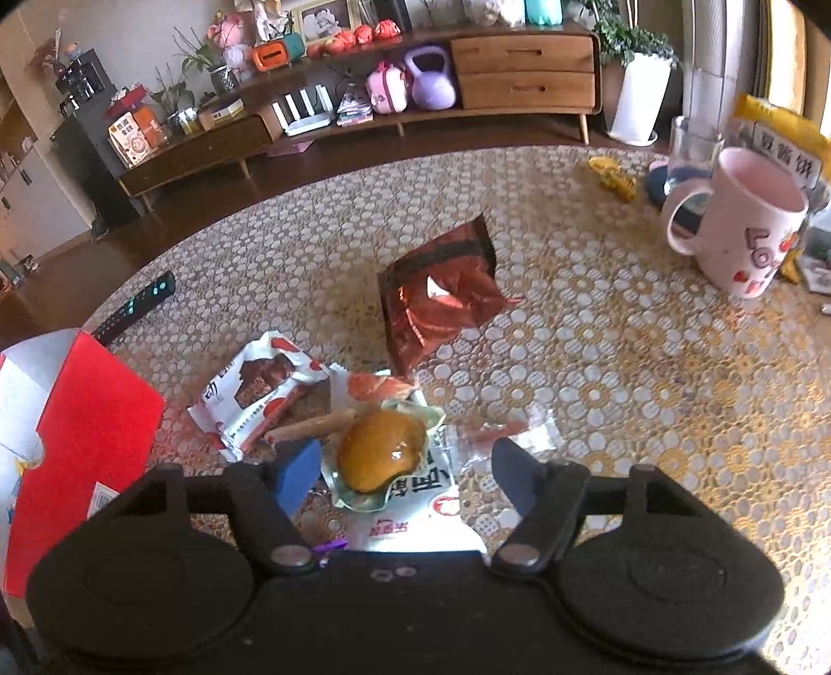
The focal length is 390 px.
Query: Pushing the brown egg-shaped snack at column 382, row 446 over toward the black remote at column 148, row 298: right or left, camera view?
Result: left
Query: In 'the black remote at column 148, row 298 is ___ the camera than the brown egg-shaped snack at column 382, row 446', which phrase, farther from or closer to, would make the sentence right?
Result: farther from
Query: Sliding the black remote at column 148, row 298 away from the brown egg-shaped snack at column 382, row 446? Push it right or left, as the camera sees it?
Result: left
